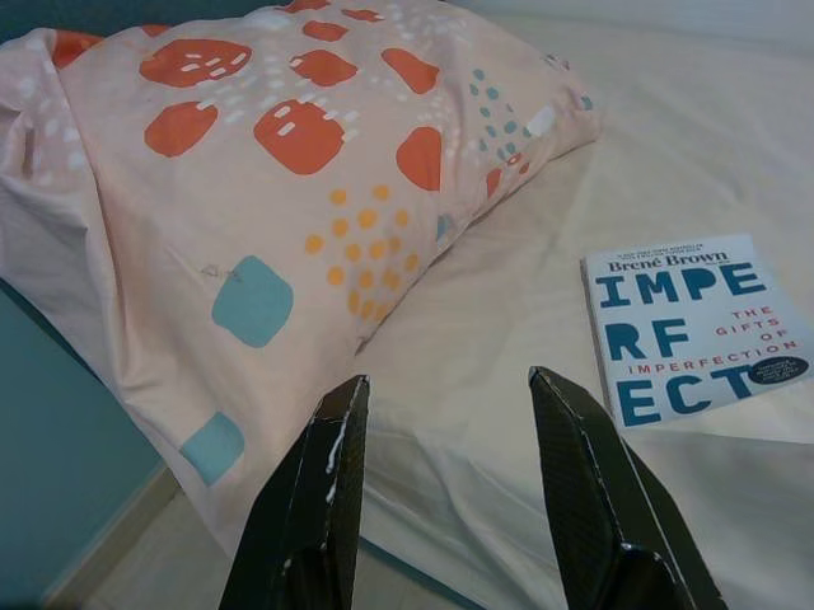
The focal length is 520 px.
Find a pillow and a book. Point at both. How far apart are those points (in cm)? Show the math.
Pillow: pixel (230, 191), depth ≈ 35.1 cm
Book: pixel (700, 331), depth ≈ 39.7 cm
Difference across the image ≈ 35.6 cm
Depth difference = 39.7 − 35.1 = 4.6 cm
Straight-line distance = √(difference across the image² + depth difference²) = √(35.6² + 4.6²) = 35.9 cm
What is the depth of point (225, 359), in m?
0.323
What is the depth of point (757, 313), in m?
0.392
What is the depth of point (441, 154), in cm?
44.0
